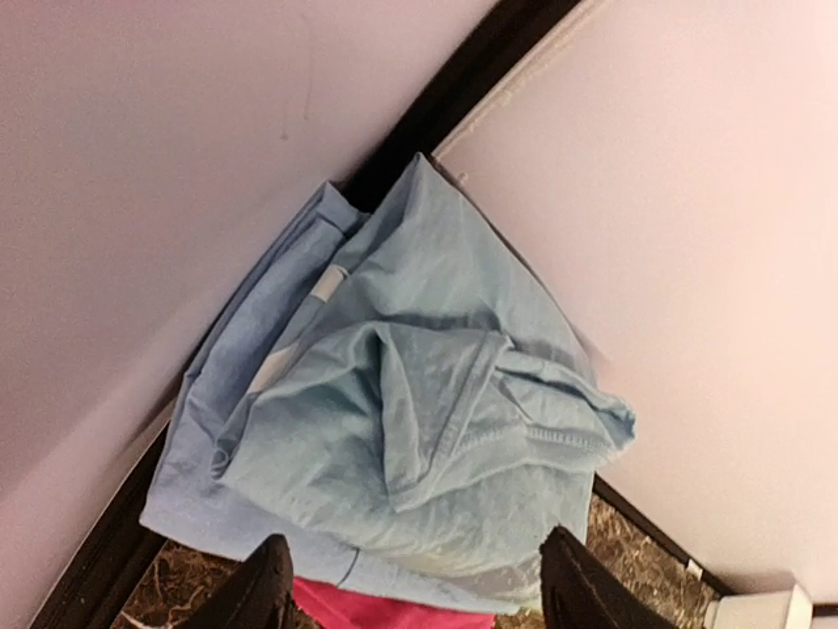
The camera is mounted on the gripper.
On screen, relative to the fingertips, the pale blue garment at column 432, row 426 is higher.
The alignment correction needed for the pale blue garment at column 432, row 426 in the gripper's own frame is 0.010 meters to the right and 0.056 meters down.
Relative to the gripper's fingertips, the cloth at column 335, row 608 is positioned 0.048 meters to the left, 0.176 meters down and 0.080 meters forward.
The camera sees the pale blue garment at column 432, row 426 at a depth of 0.225 meters.
